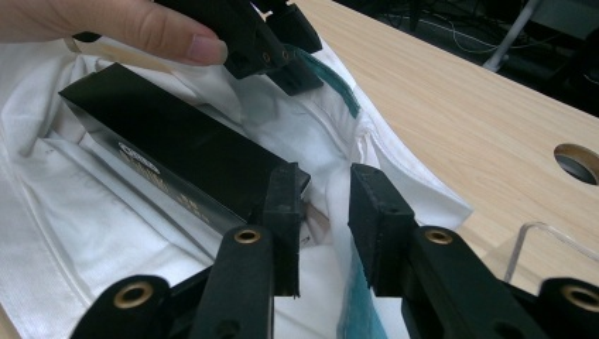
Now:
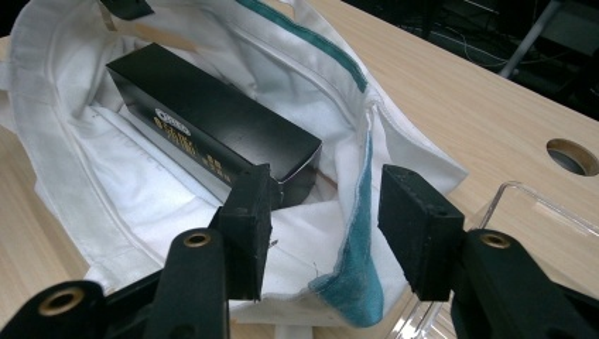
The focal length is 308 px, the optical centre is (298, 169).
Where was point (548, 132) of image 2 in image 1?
[555, 136]
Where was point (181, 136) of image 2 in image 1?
[151, 172]
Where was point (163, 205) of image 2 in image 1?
[130, 257]
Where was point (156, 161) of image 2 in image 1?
[122, 203]
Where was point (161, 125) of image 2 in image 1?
[128, 158]
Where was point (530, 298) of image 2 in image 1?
on the gripper
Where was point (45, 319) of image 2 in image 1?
on the gripper
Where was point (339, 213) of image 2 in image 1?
[334, 265]
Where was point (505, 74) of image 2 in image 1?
[495, 61]
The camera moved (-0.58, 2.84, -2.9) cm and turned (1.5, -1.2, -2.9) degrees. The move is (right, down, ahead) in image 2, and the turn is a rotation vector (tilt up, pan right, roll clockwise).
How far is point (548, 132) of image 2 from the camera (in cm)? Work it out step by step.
Match in image 1: (555, 136)
Lens distortion: small
Without the rotation = (555, 136) rotated by (-1.5, 1.2, 2.9) degrees = (567, 157)
Disparity in y = 157 − 132 = 25 px
Pixels from centre = 157 − 169 = -12 px
Depth = (focal length × move down − pixels from centre × move ahead) ÷ disparity = (308 × 2.84 − (-12) × (-2.9)) ÷ 25 = (874.72 − 34.8) ÷ 25 = 839.92 ÷ 25 = 33.6 cm
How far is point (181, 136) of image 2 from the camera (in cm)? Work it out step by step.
Match in image 1: (151, 172)
Lens distortion: small
Without the rotation = (151, 172) rotated by (-1.5, 1.2, 2.9) degrees = (159, 173)
Disparity in y = 173 − 136 = 37 px
Pixels from centre = 173 − 169 = 4 px
Depth = (focal length × move down − pixels from centre × move ahead) ÷ disparity = (308 × 2.84 − 4 × (-2.9)) ÷ 37 = (874.72 − (-11.6)) ÷ 37 = 886.32 ÷ 37 = 24.0 cm
